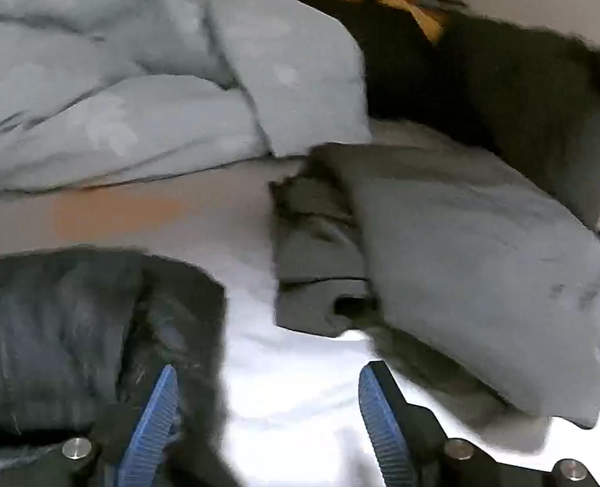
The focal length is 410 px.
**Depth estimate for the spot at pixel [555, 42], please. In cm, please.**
50.7 centimeters or so.

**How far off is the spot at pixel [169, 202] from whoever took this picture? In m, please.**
The spot at pixel [169, 202] sits about 0.389 meters away.

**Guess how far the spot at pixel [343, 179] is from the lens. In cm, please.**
It's 28.0 centimeters away.

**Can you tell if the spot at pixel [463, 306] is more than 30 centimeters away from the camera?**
no

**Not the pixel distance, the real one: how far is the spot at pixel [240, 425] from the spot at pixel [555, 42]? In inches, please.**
Somewhere around 27.4 inches.

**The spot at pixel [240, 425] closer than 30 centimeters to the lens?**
yes

